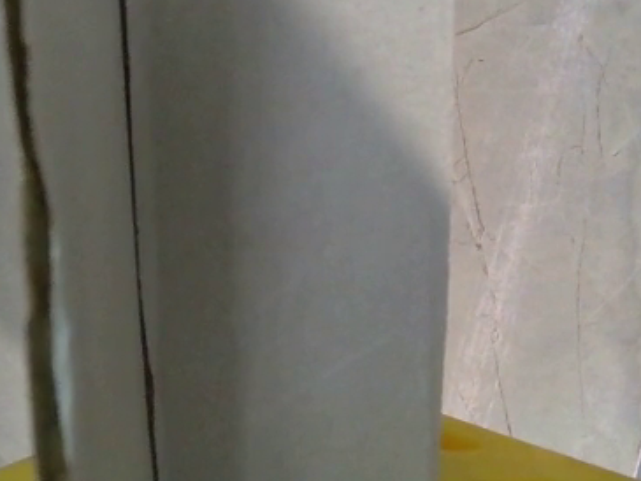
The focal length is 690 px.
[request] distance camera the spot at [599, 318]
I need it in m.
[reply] 0.202 m
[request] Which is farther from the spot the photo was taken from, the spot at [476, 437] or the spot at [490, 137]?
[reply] the spot at [490, 137]
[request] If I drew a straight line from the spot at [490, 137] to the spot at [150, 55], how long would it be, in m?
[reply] 0.153 m
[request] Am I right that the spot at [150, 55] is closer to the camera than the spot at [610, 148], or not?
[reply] yes
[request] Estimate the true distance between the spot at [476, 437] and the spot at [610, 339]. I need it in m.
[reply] 0.137 m
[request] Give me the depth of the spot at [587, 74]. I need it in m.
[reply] 0.189 m
